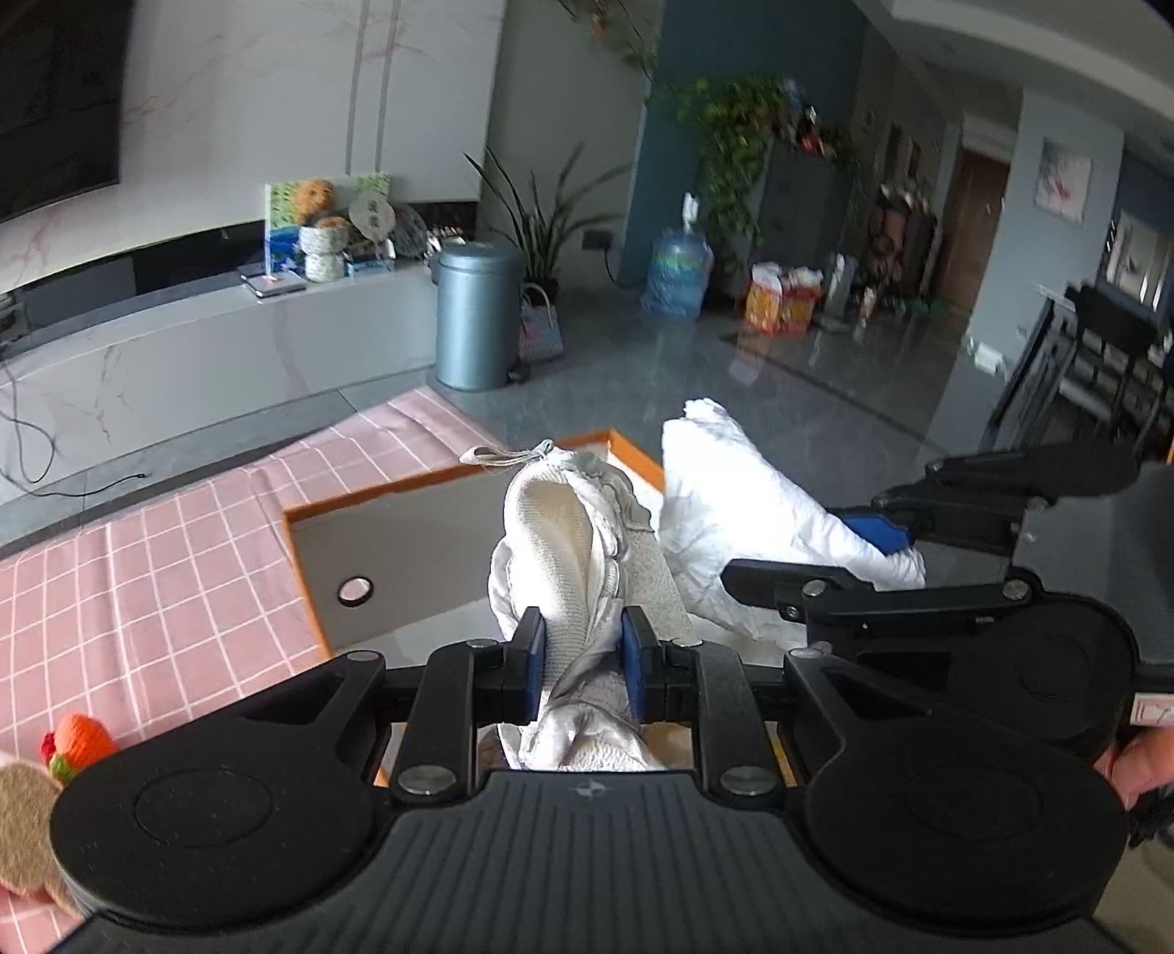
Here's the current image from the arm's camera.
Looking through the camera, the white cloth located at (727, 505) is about 0.186 metres away.
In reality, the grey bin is 0.232 metres wide.
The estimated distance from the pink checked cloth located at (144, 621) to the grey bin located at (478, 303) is 1.260 metres.
